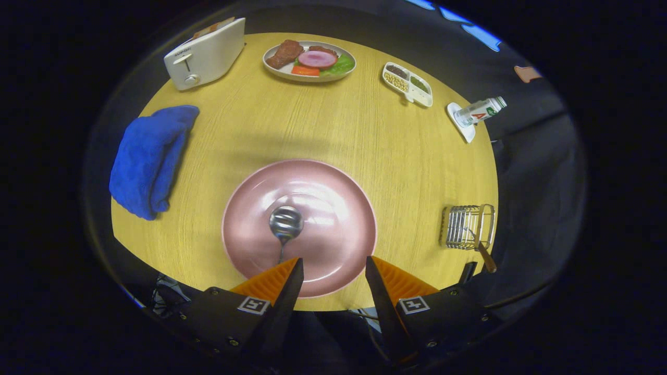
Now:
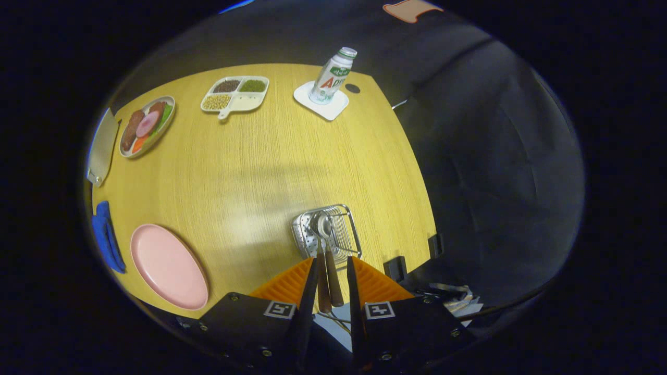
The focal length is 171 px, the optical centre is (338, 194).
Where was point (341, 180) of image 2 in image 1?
[468, 191]
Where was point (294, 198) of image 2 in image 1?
[447, 192]
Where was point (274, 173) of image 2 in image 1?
[440, 168]
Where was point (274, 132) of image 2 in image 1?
[440, 134]
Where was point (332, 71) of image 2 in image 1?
[488, 109]
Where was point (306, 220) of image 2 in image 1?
[459, 212]
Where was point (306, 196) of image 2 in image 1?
[453, 194]
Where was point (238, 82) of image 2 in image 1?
[406, 74]
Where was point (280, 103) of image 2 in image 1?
[438, 111]
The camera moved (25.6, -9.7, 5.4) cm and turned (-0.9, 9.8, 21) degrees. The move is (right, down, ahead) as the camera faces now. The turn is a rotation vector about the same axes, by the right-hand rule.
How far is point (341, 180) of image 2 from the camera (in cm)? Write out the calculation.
Match in image 1: (468, 191)
Lens distortion: too large to triangulate
Depth by eye: about 37.0 cm
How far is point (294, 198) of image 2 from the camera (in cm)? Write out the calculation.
Match in image 1: (447, 192)
Lens distortion: too large to triangulate
Depth by eye: about 31.8 cm
